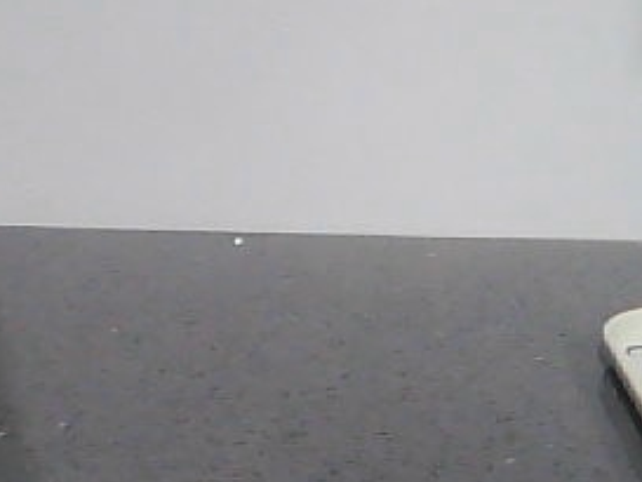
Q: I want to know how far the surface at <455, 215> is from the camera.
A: 67.5 centimeters
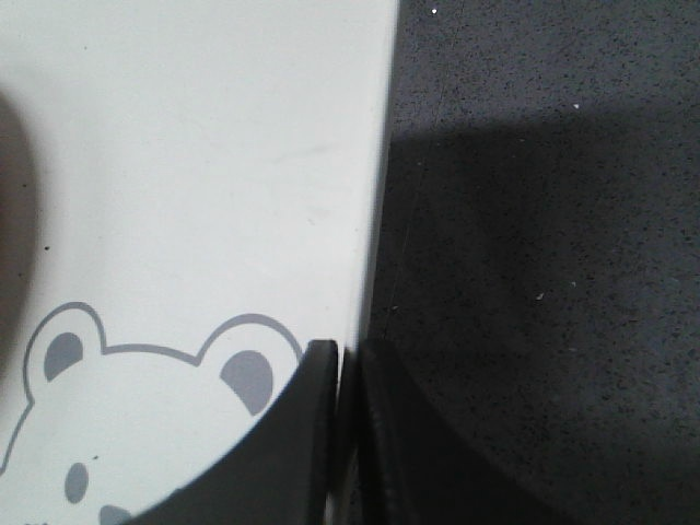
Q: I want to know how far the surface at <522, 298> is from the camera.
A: 27.3 centimeters
